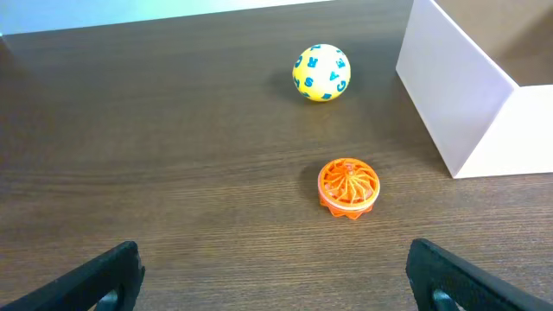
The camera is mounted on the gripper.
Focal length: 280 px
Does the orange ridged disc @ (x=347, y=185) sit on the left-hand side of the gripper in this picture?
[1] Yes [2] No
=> [2]
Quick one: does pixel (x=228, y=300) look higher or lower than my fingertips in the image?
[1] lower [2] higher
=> [1]
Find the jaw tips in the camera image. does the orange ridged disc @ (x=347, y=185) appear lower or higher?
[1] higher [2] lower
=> [1]
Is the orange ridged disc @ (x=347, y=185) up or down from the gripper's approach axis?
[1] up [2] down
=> [2]
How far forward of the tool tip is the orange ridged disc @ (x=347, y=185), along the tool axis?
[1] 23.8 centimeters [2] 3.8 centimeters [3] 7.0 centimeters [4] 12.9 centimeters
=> [4]
